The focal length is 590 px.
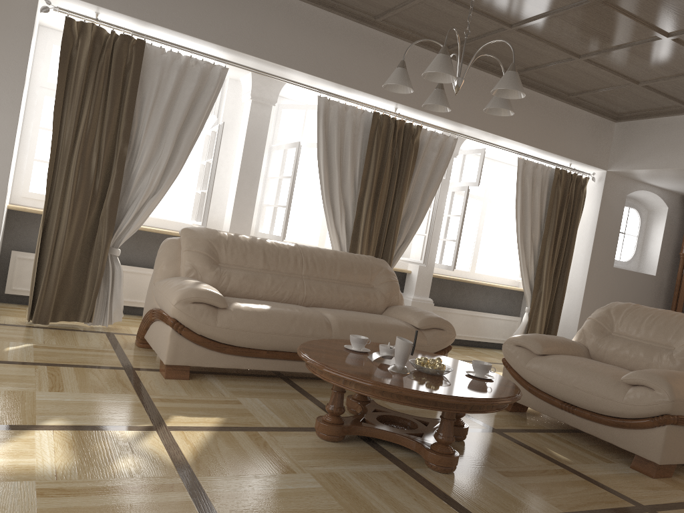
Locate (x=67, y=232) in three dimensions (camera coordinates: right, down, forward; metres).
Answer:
(-1.99, -0.17, 4.30)

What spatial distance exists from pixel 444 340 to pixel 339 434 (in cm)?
168

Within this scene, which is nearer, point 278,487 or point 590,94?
point 278,487

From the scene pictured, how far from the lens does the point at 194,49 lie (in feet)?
15.7

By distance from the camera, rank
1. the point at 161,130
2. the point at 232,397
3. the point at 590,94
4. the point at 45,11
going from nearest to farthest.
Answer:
1. the point at 232,397
2. the point at 45,11
3. the point at 161,130
4. the point at 590,94

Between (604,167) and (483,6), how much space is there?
3075 mm

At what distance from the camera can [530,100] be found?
610 cm

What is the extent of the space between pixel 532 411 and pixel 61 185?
3759 millimetres

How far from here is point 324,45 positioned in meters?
4.98

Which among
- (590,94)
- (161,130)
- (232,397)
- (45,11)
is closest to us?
(232,397)

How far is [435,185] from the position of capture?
5851 millimetres

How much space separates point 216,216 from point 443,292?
2855 millimetres

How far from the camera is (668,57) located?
4.78 meters

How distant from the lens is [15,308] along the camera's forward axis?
4.70 metres

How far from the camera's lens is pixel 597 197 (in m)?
6.79

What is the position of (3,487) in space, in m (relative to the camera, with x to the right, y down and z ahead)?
(-1.08, 0.74, 1.89)

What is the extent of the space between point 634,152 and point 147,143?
199 inches

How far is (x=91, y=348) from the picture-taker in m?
3.86

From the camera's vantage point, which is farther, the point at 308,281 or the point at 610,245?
the point at 610,245

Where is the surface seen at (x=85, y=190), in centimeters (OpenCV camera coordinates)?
(-188, -48, 434)

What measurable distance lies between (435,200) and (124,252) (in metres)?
3.06

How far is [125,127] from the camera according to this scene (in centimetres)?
442
